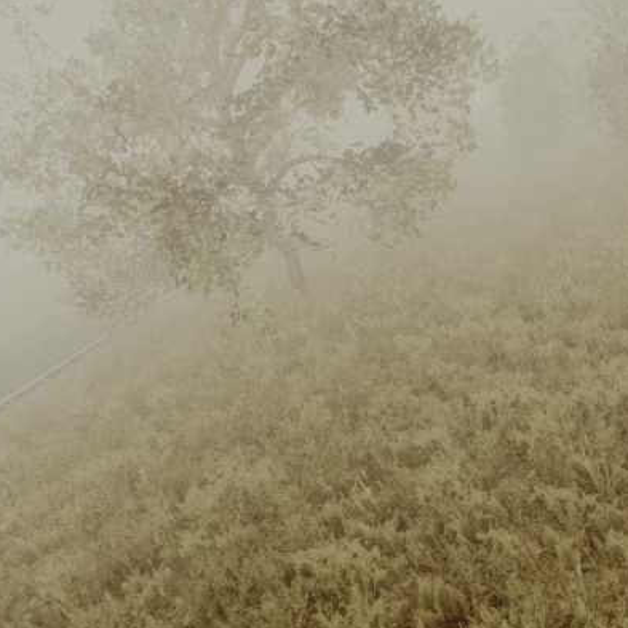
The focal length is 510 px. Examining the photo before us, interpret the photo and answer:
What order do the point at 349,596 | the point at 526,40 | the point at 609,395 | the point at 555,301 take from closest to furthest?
the point at 349,596 < the point at 609,395 < the point at 555,301 < the point at 526,40

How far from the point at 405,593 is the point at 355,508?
1.01 metres

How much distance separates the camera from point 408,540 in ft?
15.0

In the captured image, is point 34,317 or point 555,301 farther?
point 34,317

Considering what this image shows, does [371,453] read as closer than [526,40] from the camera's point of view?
Yes

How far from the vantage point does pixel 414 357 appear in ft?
23.1

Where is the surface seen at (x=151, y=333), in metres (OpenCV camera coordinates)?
(-4.42, 0.54, 13.90)

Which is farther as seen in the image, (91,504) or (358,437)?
(91,504)

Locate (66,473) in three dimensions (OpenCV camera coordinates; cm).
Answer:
(-364, 236, 748)

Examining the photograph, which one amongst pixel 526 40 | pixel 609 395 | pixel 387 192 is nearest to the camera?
pixel 609 395

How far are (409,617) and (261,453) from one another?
3.33 metres

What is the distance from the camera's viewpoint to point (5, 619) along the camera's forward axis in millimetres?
4968

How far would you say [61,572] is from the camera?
201 inches

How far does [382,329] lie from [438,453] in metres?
4.13

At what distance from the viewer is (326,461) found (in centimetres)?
596

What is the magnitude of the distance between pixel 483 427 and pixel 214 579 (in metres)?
3.48

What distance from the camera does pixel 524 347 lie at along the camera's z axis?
7006 millimetres

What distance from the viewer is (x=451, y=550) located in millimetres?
3905

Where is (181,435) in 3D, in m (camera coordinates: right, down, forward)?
(-2.10, 1.94, 8.07)

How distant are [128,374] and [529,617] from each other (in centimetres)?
1002

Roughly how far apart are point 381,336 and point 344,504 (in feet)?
12.1

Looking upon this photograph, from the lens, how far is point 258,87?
334 inches

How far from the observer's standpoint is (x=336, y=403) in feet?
24.2
